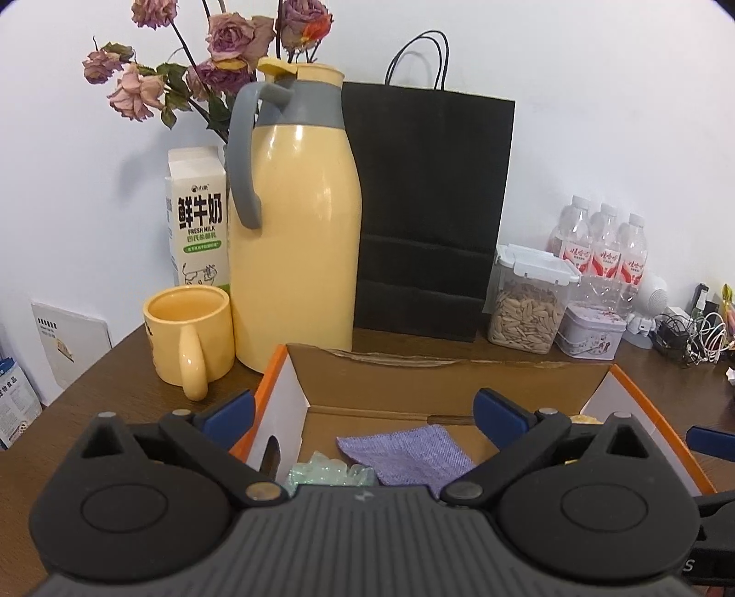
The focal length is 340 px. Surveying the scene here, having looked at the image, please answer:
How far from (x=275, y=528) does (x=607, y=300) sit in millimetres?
604

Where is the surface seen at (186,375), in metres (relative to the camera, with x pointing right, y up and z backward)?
(-0.152, -0.058, -0.259)

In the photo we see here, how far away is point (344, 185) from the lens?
12.10 inches

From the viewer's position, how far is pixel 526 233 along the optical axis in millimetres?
509

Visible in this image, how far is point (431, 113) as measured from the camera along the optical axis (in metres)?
0.366

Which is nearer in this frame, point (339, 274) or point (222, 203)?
point (339, 274)

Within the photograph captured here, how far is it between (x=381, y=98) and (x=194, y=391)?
389 millimetres

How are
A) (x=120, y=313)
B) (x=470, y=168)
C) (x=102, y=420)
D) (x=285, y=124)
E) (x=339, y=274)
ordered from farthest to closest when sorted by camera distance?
1. (x=120, y=313)
2. (x=470, y=168)
3. (x=339, y=274)
4. (x=285, y=124)
5. (x=102, y=420)

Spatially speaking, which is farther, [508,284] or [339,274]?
[508,284]

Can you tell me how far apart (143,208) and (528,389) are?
70.9 centimetres

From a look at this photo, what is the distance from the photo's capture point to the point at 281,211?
28.2cm

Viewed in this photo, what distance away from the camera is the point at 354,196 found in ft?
1.059

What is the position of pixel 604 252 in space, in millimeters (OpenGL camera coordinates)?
(389, 89, -454)

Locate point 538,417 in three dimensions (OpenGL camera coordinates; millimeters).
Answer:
(56, -36, -98)

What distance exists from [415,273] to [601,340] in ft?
0.986

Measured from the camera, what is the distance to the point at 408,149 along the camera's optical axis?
1.278 feet

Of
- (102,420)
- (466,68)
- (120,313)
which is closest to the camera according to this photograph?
(102,420)

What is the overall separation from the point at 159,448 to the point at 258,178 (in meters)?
0.247

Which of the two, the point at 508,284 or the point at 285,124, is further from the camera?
the point at 508,284

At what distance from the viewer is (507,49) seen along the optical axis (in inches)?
15.28

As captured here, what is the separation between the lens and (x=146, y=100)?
28.1 cm

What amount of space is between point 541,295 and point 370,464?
1.028 ft

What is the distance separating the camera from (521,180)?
0.475m
